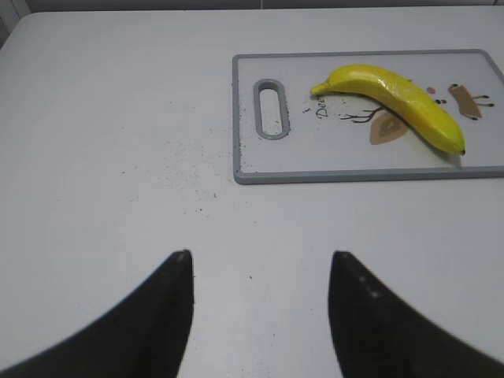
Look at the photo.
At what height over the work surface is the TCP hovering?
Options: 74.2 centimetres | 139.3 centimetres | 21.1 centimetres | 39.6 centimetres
21.1 centimetres
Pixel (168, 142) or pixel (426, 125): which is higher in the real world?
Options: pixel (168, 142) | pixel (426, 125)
pixel (426, 125)
